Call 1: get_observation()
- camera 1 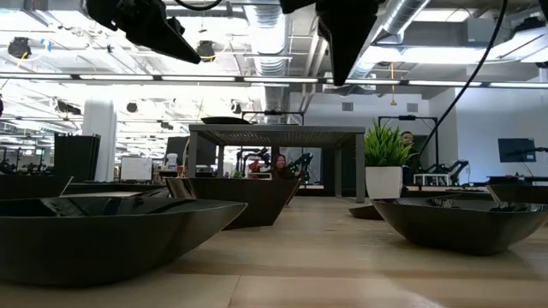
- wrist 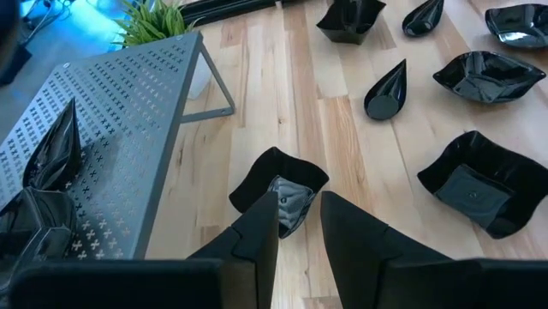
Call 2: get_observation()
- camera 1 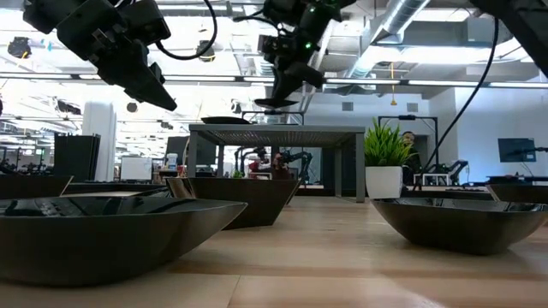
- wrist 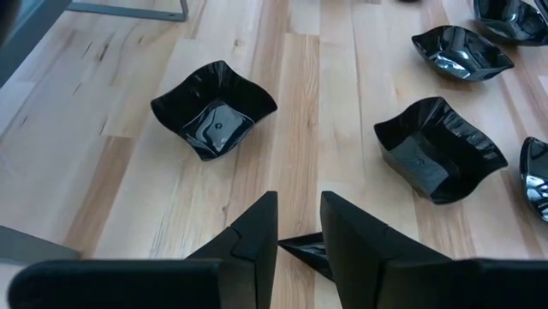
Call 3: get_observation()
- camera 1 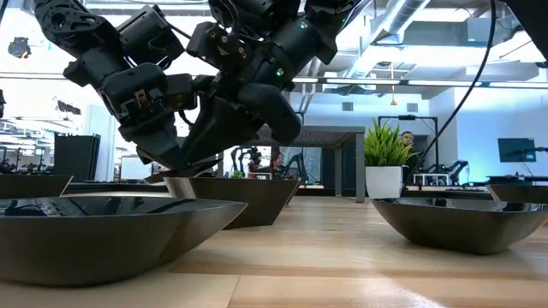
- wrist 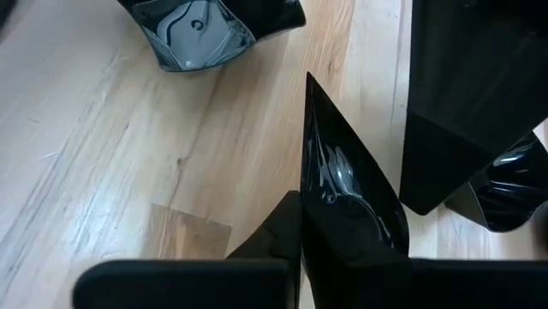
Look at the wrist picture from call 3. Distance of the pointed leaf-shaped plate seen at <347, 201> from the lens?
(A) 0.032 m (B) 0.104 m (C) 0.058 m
(B)

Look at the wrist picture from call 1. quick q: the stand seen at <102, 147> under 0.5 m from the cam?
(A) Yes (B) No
(A)

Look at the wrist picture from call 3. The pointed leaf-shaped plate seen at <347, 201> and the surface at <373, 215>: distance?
0.012 m

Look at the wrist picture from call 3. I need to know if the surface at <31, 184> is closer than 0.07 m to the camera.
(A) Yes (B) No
(B)

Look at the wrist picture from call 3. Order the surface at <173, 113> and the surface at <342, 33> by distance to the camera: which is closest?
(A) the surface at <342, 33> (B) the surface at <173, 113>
(B)

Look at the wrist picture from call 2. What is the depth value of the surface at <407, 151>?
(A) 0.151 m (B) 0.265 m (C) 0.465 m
(B)

